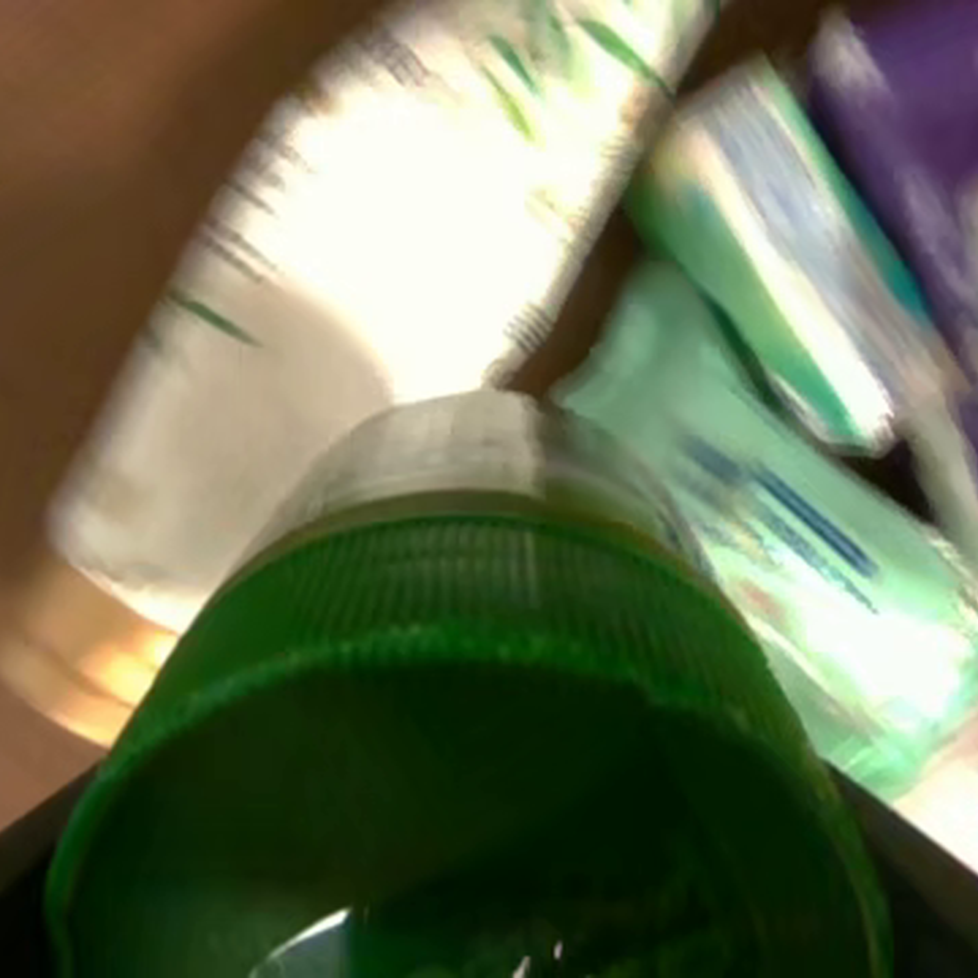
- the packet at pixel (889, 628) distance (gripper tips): 13.2 centimetres.
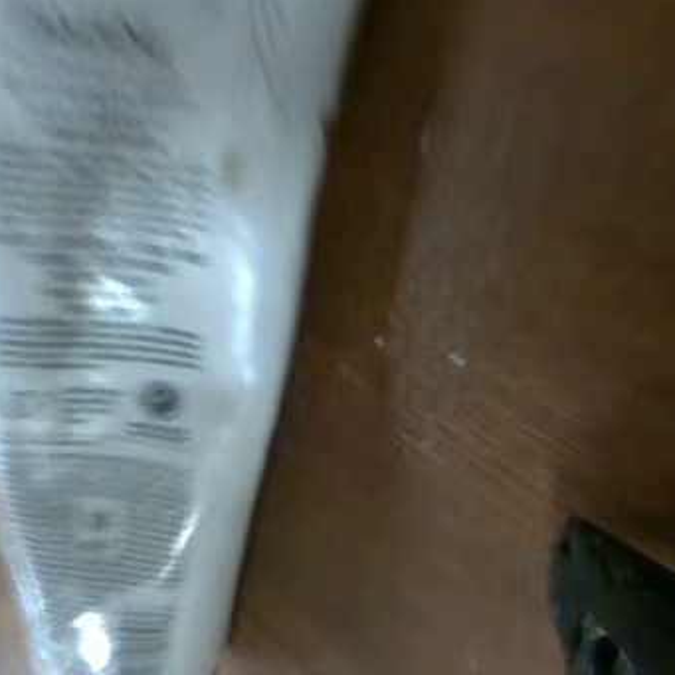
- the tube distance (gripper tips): 8.1 centimetres.
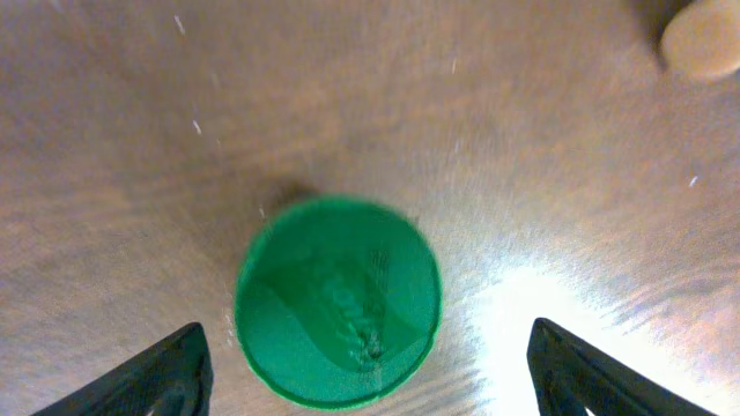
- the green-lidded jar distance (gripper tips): 2.7 centimetres.
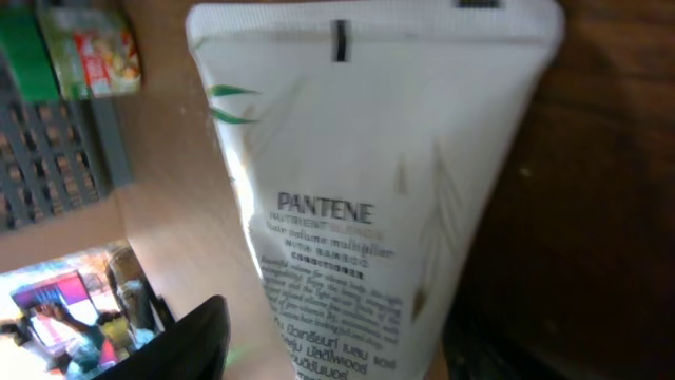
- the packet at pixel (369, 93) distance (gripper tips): 6.0 centimetres.
